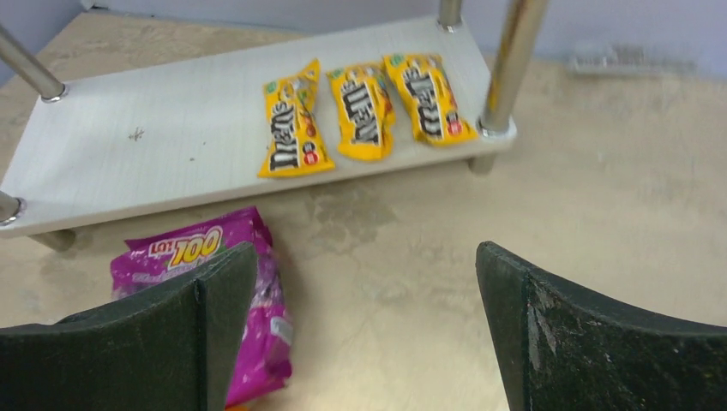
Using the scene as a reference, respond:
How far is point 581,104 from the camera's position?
0.435m

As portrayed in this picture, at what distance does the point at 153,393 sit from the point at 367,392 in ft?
0.833

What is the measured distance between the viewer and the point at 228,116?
38.1cm

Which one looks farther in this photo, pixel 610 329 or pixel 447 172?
pixel 447 172

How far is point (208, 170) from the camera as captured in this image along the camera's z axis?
34.8cm

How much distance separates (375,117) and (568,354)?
0.910ft

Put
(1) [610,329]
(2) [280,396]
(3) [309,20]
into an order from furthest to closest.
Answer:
1. (3) [309,20]
2. (2) [280,396]
3. (1) [610,329]

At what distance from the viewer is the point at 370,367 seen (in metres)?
0.312

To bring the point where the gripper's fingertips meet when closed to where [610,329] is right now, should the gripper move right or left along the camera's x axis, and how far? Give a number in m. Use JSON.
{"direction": "right", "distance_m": 0.045}

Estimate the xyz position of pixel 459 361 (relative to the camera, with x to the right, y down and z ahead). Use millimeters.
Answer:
(74, 125, 309)

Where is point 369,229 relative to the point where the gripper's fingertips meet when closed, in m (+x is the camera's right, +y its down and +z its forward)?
(0.000, 0.002, 0.228)

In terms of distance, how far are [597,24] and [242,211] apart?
0.473m

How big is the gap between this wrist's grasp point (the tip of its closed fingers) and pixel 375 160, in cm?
19.2

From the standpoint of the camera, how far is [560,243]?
1.156ft

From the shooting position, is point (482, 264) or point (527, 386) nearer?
point (527, 386)

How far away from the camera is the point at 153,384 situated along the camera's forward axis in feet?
0.257

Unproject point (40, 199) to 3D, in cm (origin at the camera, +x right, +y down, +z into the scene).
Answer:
(-31.1, -1.1, 34.7)

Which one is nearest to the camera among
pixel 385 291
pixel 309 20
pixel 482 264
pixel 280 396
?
pixel 482 264

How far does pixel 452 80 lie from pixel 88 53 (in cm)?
56.1

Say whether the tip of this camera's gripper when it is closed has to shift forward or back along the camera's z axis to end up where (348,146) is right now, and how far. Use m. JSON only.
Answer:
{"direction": "forward", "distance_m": 0.171}

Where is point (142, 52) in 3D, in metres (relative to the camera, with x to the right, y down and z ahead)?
(-0.344, -0.241, 0.556)

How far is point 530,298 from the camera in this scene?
10.1cm

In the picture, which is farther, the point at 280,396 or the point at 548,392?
the point at 280,396

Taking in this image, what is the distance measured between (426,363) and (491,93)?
23.2cm

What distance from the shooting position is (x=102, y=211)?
1.101 feet

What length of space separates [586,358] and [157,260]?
0.341 m

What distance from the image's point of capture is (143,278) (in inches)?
12.33
